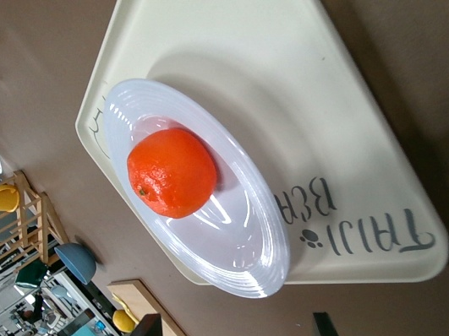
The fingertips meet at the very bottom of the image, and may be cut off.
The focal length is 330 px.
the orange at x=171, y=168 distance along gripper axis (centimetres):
10
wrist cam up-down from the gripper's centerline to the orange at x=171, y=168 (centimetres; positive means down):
-8
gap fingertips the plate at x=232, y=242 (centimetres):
17
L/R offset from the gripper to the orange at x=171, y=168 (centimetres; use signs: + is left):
6
